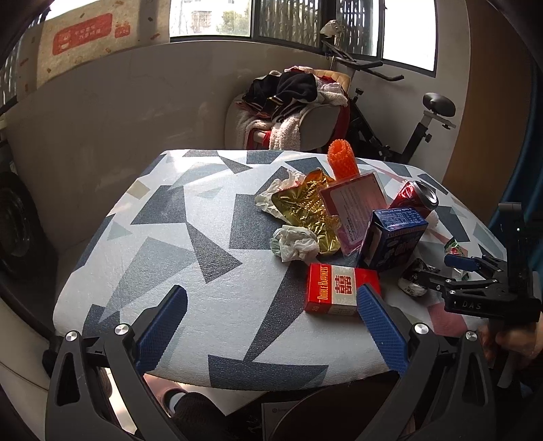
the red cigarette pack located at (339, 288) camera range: 21.6 cm
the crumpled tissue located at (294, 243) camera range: 25.2 cm
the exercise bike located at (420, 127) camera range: 83.1 cm
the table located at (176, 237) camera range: 30.1 cm
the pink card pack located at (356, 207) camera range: 30.8 cm
